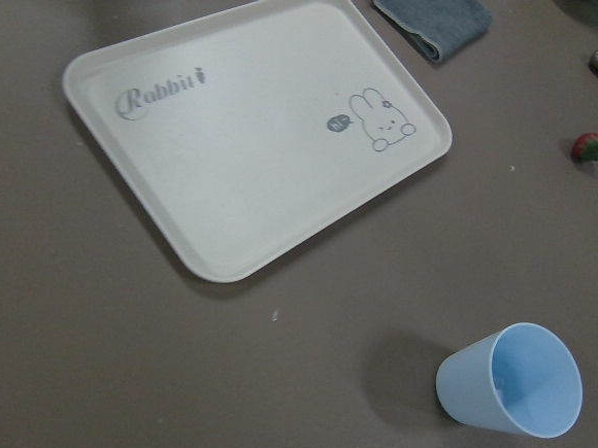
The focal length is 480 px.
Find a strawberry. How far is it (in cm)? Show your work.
Pixel: (588, 148)
Endpoints: (587, 133), (589, 161)
Apparent span = √((589 − 587)² + (161 − 133)²) = 28 px
Real span ≈ 3.1 cm
Distance from the camera = focal length × real span ÷ apparent span = 480 × 3.1 ÷ 28 = 53.1 cm
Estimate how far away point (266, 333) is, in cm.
36.2
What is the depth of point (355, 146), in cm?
45.2
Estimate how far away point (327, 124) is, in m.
0.451
